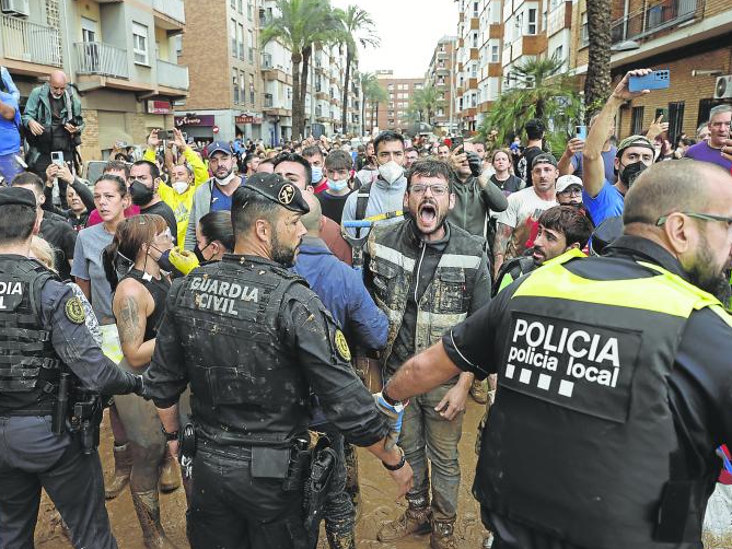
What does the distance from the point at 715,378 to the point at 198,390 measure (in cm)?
189

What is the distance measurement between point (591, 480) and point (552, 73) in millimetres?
19644

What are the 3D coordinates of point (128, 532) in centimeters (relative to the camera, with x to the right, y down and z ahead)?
(-163, 177, 381)

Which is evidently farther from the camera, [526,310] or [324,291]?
[324,291]

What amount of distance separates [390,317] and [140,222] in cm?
166

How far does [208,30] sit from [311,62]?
2589 cm

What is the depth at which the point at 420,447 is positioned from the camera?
3.70m

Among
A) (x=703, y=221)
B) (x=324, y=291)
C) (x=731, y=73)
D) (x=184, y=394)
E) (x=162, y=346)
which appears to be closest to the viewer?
(x=703, y=221)

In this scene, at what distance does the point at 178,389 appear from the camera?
2650 mm

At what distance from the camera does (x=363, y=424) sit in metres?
2.37

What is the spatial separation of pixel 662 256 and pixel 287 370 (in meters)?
1.43

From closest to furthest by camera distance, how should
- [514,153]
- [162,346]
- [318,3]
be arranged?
[162,346] < [514,153] < [318,3]

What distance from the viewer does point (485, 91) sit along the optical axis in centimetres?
5013

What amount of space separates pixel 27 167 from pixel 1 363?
20.8 feet

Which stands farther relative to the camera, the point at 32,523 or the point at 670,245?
the point at 32,523

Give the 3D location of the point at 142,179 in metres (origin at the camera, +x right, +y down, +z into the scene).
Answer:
(-2.15, -0.91, 5.36)

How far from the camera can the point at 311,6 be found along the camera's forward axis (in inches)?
1418

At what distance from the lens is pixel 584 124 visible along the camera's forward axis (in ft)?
37.4

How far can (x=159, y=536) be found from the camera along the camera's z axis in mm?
3584

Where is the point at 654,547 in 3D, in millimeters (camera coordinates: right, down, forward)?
(786, 744, 1570)

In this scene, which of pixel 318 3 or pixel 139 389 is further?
pixel 318 3

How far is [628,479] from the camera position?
61.6 inches

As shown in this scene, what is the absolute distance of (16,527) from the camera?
2.82m
